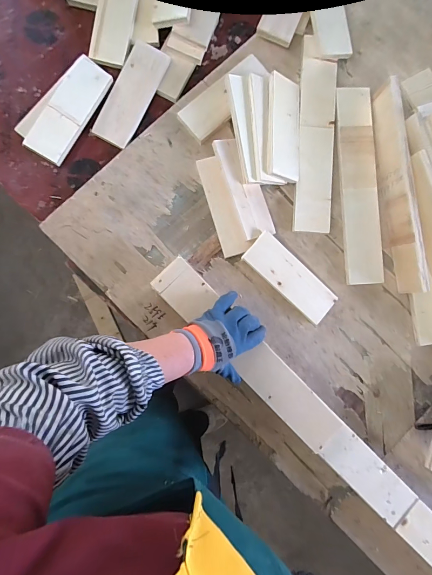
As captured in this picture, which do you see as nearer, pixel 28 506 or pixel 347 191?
pixel 28 506

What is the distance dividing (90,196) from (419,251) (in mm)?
623

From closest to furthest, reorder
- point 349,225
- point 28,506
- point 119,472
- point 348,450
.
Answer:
point 28,506 → point 119,472 → point 348,450 → point 349,225

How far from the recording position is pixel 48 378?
0.286m

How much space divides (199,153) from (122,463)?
0.566 m

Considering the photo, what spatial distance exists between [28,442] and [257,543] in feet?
0.623

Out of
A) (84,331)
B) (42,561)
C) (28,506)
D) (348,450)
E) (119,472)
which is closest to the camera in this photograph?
(42,561)

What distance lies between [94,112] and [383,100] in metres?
0.554

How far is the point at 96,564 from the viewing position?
15.7 centimetres

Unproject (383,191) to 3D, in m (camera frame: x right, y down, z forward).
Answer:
(0.346, -0.199, 0.632)

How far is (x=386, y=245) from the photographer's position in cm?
64.5

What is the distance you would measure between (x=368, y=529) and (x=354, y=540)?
0.035 m

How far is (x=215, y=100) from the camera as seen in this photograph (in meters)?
0.593

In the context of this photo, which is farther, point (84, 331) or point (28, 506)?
point (84, 331)

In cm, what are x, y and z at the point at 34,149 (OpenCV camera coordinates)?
(-32.8, -25.1, 55.5)

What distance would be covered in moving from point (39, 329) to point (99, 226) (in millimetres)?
843

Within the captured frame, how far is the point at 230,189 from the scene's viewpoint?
57.2 centimetres

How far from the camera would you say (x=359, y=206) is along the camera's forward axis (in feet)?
1.992

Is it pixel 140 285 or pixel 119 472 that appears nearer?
pixel 119 472

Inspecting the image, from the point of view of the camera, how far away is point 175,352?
0.421 metres

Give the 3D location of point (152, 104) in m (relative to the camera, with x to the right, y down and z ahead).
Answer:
(-0.124, -0.358, 0.600)

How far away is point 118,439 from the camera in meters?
0.519

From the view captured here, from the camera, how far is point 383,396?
619 mm
